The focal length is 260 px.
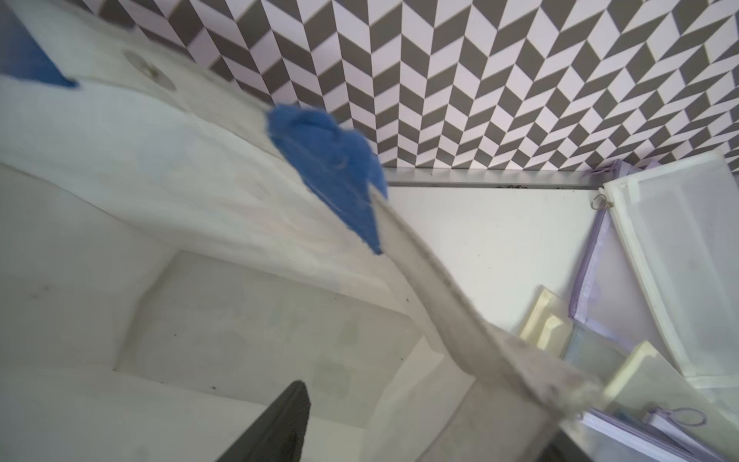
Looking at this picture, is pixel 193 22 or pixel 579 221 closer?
pixel 193 22

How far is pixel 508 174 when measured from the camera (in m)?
0.35

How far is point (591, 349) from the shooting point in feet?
0.83

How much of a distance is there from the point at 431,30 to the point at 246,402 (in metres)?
0.35

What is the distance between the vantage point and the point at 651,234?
28.7 centimetres

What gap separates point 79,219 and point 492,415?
0.30 metres

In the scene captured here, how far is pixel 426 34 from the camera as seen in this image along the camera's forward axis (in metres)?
0.20

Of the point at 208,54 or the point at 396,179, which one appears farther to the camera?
the point at 396,179

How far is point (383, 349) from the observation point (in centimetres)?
27.0

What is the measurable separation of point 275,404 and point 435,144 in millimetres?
301

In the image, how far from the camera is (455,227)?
0.33 meters

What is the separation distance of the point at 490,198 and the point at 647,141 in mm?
183

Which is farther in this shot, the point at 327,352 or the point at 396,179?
the point at 396,179

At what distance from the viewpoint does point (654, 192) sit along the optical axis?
11.65 inches

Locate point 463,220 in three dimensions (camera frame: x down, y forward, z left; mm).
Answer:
(-23, 328, -103)

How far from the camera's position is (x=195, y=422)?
0.25 metres

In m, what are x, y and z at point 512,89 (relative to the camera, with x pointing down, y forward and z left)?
(-0.137, 0.251, -0.126)
